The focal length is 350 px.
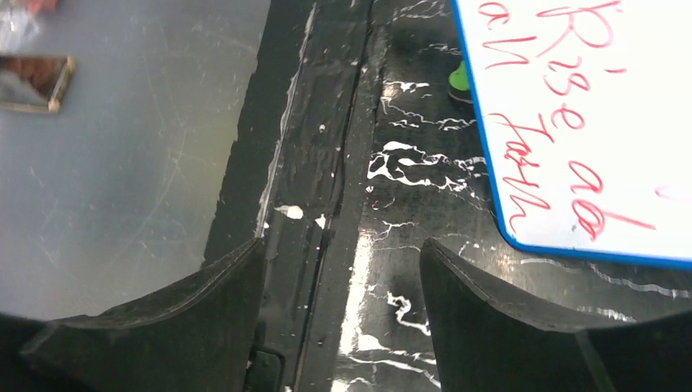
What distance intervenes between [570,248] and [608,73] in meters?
0.120

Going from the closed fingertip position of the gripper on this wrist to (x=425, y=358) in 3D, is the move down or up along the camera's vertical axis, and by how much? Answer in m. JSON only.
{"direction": "down", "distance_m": 0.112}

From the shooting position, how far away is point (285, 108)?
37.3 centimetres

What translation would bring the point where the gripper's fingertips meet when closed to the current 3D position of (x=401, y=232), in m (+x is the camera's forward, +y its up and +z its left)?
(0.167, -0.012, -0.057)

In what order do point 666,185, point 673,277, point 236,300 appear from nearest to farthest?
point 236,300, point 666,185, point 673,277

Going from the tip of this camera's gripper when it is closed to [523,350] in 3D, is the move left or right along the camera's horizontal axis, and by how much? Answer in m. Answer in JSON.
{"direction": "right", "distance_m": 0.039}

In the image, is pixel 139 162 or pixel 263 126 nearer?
pixel 263 126

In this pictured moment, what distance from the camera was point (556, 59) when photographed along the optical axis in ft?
0.722

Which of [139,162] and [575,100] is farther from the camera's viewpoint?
[139,162]

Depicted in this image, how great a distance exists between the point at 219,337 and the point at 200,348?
0.039 feet

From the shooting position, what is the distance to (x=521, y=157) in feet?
0.853

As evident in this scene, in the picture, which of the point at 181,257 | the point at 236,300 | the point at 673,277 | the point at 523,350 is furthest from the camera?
the point at 181,257

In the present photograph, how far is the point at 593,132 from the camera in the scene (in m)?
0.219

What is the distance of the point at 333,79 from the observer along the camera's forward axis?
1.218 feet

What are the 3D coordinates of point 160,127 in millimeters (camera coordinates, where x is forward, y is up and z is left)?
(405, 83, 215)

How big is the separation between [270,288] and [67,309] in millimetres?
234

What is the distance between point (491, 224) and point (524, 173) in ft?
0.185

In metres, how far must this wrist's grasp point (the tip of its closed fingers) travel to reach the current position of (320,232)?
0.188

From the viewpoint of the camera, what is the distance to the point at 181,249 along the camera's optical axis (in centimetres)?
36.0

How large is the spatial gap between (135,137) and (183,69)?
0.319ft

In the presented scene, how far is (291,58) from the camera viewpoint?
1.266 ft

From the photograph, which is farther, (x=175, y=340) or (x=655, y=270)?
(x=655, y=270)

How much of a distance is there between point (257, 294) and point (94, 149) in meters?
0.406

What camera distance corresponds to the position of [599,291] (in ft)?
0.889

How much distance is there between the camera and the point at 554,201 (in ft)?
0.828

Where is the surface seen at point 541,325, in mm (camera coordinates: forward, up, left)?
(62, -22, -34)

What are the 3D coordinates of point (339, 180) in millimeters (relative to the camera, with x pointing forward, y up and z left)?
(344, 18, 7)
